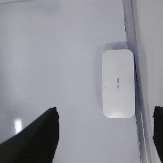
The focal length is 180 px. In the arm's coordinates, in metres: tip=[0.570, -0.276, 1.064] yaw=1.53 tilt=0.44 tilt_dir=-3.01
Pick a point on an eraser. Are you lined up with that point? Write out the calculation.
Eraser: pixel (118, 83)
Where the gripper would land: (112, 94)
Error right in the image: about 0.010 m
Error up in the image: about 0.021 m
Image right, in the arm's axes = (cos(yaw), sin(yaw)) = (cos(1.53), sin(1.53)) = (0.041, 0.999)
Image up, in the arm's axes = (-sin(yaw), cos(yaw)) = (-0.999, 0.041)
Move = error right * image right + error up * image up = 0.010 * (0.041, 0.999) + 0.021 * (-0.999, 0.041) = (-0.021, 0.011) m
Goal = tip + move = (0.570, -0.276) + (-0.021, 0.011) = (0.549, -0.265) m
Length of the move = sqrt((-0.021)^2 + 0.011^2) = 0.024 m
Lined up (within 0.02 m)? 0.024 >= 0.02, so no
